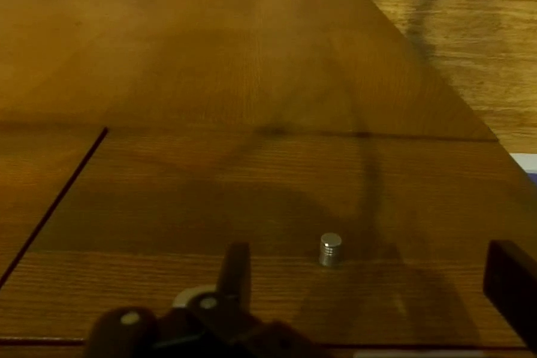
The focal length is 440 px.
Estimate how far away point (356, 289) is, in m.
0.243
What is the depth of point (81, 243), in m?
0.259
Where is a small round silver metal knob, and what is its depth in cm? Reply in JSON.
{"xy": [330, 251], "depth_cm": 25.1}
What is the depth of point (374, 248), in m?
0.272
